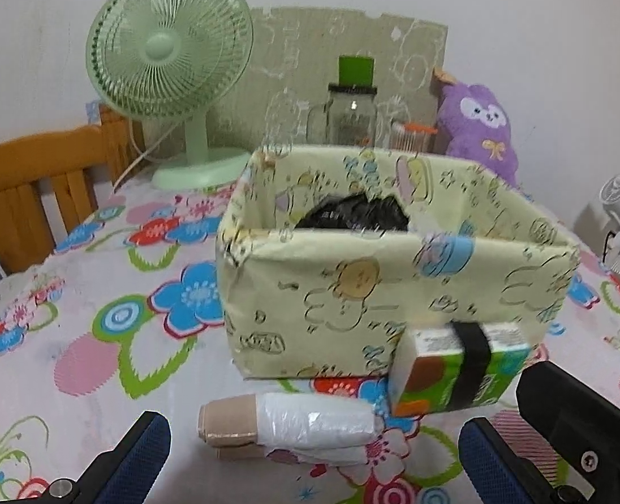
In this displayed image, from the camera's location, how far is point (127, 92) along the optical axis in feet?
1.199

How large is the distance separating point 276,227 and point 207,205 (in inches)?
6.45

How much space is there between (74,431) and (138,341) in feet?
0.272

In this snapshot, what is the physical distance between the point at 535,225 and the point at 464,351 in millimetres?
109

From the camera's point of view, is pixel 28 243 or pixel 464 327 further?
pixel 28 243

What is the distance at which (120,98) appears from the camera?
0.376 m

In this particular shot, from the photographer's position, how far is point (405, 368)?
16.0cm

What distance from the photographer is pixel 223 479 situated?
0.141 metres

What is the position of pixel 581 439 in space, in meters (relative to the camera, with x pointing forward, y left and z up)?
(0.054, -0.065, -0.040)

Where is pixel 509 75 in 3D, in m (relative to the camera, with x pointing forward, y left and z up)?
(0.555, -0.392, 0.377)

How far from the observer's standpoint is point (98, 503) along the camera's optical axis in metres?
0.053

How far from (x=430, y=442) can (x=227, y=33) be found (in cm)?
45.0

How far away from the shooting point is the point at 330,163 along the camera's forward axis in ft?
0.908

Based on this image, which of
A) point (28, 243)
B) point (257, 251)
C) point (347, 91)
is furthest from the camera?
point (28, 243)

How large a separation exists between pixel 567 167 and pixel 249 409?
853 millimetres

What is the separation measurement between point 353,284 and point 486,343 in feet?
0.247

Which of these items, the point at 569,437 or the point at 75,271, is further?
the point at 75,271

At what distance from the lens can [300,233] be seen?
0.475ft

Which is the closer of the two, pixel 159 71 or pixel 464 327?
pixel 464 327

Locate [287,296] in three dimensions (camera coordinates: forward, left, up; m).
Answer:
(0.155, 0.010, -0.020)

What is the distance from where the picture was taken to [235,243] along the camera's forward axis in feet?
0.464

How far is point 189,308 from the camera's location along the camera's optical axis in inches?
10.06

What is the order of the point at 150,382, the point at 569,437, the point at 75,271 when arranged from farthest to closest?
the point at 75,271 > the point at 150,382 > the point at 569,437
